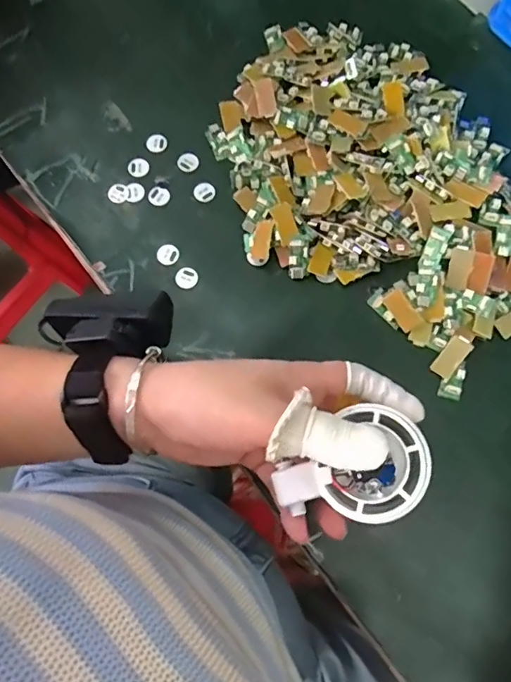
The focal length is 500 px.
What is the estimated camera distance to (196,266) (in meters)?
0.40

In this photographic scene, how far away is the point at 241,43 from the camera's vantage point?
465mm

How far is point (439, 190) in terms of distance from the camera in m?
0.40

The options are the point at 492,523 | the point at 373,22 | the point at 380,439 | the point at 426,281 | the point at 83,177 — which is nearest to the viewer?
the point at 380,439

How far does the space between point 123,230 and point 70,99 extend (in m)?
0.15

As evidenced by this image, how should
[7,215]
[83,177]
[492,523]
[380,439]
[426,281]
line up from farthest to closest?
[7,215]
[83,177]
[426,281]
[492,523]
[380,439]

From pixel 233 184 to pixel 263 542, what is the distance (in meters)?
0.31

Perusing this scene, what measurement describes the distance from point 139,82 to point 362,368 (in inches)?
13.32

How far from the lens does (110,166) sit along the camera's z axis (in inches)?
16.71

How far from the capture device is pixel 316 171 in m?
0.41

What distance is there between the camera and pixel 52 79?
460 millimetres

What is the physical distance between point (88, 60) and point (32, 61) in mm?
54

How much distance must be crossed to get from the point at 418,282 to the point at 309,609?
0.31 m

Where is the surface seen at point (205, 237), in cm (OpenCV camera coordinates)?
(-4.0, -8.3, 40.6)

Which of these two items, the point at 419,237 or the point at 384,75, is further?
the point at 384,75

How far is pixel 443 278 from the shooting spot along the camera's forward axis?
37.7 cm

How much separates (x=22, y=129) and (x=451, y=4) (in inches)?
16.19

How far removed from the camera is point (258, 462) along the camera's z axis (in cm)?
30.8

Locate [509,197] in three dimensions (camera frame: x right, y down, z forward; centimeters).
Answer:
(19.8, -11.2, 39.4)

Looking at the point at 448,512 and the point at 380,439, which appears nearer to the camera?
the point at 380,439

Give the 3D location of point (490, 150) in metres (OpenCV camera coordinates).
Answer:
(0.197, -0.160, 0.423)

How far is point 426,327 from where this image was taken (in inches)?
14.61

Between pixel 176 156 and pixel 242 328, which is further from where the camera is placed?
pixel 176 156
